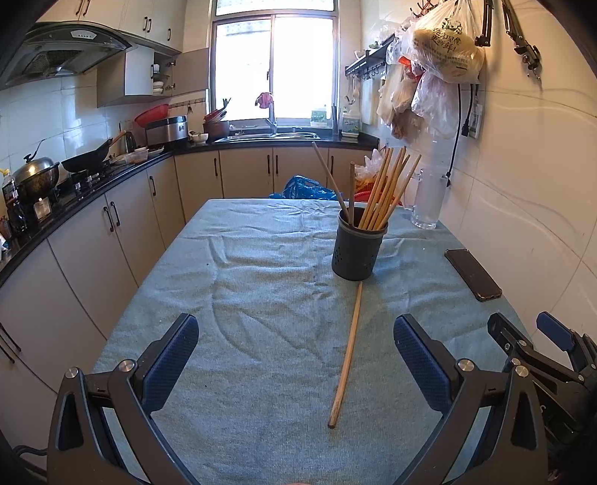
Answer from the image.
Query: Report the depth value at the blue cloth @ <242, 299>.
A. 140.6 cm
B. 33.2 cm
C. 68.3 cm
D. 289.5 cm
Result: B.
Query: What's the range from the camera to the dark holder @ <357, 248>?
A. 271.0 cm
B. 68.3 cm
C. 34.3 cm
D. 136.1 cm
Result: C.
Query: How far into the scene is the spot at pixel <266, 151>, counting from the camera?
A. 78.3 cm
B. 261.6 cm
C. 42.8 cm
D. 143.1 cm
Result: D.
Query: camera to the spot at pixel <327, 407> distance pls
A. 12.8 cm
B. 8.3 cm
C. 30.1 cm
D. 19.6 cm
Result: D.
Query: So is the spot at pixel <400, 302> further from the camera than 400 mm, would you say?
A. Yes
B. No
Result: B.
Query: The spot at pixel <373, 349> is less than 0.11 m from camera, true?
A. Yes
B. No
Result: B.
